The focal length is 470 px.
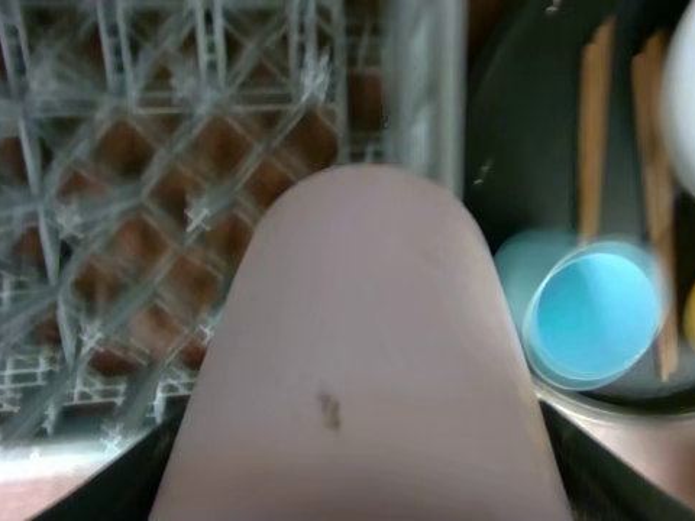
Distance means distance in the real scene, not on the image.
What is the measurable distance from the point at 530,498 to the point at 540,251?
0.753 ft

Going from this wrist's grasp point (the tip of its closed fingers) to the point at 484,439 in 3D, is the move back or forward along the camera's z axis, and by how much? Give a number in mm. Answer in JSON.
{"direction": "back", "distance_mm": 29}

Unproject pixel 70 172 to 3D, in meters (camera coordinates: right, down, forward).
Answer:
(-0.157, -0.050, 0.273)

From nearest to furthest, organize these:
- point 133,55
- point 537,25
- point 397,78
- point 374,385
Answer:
point 374,385 < point 397,78 < point 133,55 < point 537,25

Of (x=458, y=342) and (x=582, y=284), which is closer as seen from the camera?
(x=458, y=342)

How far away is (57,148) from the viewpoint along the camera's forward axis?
0.883ft

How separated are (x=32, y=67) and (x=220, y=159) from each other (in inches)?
4.19

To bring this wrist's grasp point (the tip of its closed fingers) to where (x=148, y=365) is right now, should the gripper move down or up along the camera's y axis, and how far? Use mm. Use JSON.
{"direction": "down", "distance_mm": 32}

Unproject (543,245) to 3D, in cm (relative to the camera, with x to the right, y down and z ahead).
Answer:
(11.9, -0.9, 27.8)

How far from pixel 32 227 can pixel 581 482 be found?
1.001ft

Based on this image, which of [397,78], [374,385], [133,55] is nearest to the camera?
[374,385]

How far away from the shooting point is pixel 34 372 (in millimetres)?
292

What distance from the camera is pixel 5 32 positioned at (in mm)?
253

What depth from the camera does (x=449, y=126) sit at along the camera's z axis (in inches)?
7.83

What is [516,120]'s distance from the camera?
0.975ft

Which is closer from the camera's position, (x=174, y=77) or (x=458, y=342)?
(x=458, y=342)

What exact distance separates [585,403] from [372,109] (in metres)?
0.261

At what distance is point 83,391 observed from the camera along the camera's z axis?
30.0 centimetres

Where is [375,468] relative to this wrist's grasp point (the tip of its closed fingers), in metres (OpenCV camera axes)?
(0.000, -0.007, -0.035)

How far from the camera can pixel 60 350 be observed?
29.4cm

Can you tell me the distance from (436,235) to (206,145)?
0.684 ft

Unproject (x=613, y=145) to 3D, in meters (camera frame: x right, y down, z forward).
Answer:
(0.178, -0.077, 0.306)

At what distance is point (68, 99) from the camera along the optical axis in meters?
0.263

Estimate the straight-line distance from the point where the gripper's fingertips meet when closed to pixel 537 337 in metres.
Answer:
0.180

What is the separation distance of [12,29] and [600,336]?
1.168ft

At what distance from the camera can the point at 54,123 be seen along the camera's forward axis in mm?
265

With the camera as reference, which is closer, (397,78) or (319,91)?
(397,78)
